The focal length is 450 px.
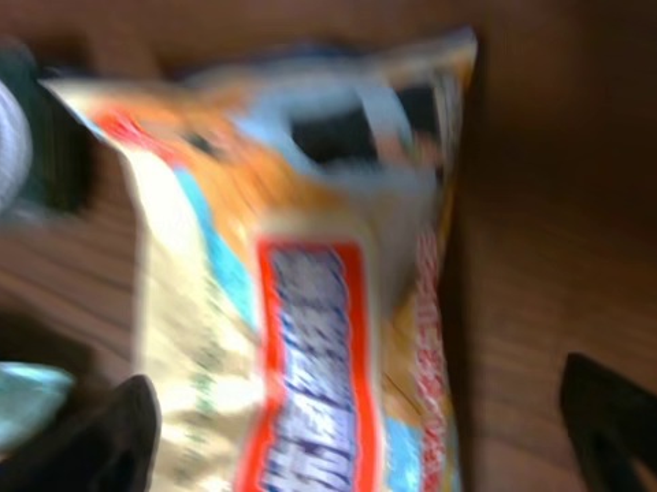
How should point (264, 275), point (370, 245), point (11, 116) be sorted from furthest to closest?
point (11, 116) > point (264, 275) > point (370, 245)

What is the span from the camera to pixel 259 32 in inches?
6.75

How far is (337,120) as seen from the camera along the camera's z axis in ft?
0.40

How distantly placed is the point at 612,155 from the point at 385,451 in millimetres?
128

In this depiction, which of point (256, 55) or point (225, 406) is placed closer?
point (225, 406)

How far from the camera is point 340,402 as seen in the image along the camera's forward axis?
12.7 cm

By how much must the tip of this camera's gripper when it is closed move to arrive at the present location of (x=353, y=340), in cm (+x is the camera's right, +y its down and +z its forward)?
(0.4, -0.8, 2.7)

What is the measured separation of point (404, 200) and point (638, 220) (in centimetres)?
9.6

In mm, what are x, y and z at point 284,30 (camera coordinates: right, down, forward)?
(-17, -83, 170)

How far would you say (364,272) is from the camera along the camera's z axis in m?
0.12

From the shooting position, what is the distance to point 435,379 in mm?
120

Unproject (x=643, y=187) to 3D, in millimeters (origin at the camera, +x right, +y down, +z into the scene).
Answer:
(112, -21, 152)

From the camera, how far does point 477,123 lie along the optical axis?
0.16 metres

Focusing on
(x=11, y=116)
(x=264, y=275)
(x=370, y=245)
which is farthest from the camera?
(x=11, y=116)

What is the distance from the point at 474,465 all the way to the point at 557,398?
40mm

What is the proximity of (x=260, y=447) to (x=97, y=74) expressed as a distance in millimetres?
157

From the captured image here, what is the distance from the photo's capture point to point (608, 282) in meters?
0.15

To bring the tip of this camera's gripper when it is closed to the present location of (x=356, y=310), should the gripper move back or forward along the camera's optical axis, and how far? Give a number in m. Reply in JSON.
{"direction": "forward", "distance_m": 0.025}

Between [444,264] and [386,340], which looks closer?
[386,340]

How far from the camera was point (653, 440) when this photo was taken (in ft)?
0.22

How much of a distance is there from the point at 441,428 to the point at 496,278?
6.3 cm

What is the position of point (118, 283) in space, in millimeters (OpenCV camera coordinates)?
(-85, 15, 183)

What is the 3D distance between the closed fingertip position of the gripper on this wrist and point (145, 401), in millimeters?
42

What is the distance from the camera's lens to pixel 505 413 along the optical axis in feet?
0.53

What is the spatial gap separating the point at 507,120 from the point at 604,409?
0.364ft

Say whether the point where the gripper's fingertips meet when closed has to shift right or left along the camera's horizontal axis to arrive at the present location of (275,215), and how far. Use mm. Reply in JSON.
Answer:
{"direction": "left", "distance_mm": 19}

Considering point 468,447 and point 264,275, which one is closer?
point 264,275
